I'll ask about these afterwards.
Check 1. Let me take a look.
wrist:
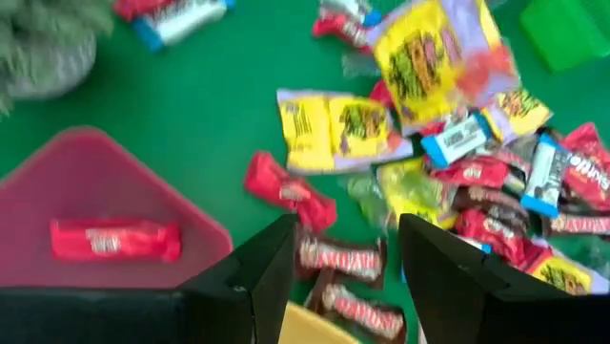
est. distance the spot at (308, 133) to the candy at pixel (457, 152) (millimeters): 149
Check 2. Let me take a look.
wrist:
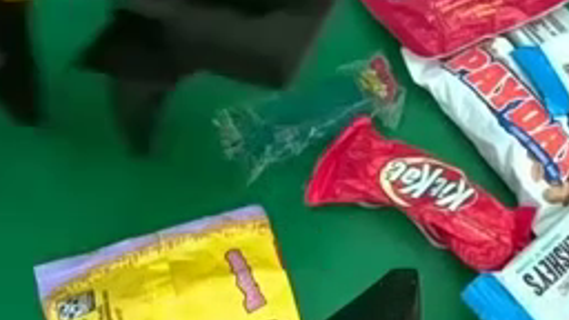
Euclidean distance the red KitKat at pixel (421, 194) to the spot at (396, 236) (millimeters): 21
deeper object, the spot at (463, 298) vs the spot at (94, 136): spot at (94, 136)
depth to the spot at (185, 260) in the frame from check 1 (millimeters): 241
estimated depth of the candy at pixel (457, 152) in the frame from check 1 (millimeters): 302
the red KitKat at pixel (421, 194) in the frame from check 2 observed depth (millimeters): 252
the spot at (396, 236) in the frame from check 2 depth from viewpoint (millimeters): 264
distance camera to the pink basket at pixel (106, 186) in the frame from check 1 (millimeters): 239
